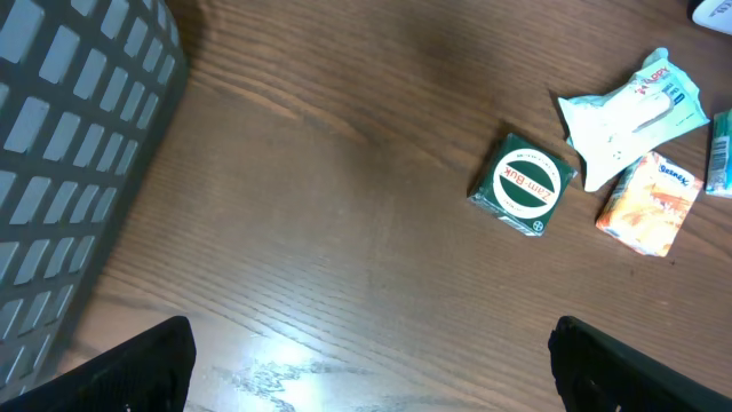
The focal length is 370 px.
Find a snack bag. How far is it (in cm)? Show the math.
Position in the image: (654, 195)
Opposite edges: (628, 244), (673, 164)
Size in the image = √((673 - 628)² + (244 - 164)²) = 92 px
Actual size ≈ 7.5 cm
Depth = focal length · actual size / size in the image = 370 · 7.5 / 92 = 30.2 cm
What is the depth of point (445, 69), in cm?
32.8
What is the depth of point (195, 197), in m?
0.309
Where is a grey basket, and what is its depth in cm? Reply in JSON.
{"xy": [95, 70], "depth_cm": 19.6}
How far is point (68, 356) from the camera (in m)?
0.294
